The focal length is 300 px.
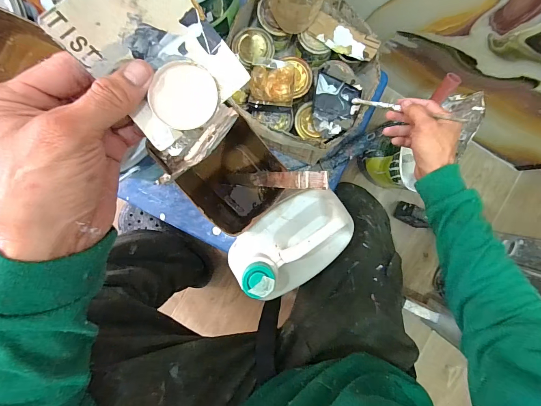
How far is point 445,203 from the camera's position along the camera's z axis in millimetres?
368

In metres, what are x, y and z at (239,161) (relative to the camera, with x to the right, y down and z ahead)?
(-0.058, -0.082, 0.584)

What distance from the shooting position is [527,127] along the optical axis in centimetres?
58.5

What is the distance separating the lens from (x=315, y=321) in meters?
0.47

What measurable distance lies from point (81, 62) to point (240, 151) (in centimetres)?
41.3

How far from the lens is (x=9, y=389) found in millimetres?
196

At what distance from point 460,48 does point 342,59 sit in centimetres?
20.6

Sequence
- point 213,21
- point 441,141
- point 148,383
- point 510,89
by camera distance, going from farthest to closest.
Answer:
1. point 510,89
2. point 213,21
3. point 441,141
4. point 148,383

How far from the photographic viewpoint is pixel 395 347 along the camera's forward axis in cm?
48.2

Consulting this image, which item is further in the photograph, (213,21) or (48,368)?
(213,21)

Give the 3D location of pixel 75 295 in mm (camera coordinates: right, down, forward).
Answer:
(-122, 58, 196)

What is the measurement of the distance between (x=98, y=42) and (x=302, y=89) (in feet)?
1.24

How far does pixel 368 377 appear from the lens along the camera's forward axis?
1.177ft

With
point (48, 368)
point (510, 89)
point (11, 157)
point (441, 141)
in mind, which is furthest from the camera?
point (510, 89)

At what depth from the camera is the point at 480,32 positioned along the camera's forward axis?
44.4 centimetres

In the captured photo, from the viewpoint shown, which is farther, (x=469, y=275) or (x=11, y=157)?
(x=469, y=275)

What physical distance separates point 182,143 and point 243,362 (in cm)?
31.4

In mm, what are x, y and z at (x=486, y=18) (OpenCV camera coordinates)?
(320, -273, 418)

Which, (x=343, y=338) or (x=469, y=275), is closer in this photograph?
(x=469, y=275)

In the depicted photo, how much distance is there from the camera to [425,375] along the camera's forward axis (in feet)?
2.38

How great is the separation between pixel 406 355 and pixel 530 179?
1.961 feet

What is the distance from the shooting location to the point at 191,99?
0.19 metres

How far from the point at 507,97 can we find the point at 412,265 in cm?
42.3
